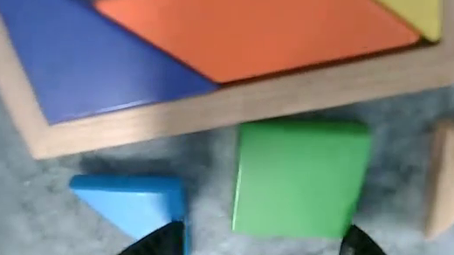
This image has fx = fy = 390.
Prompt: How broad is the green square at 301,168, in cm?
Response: The breadth of the green square at 301,168 is about 3.5 centimetres.

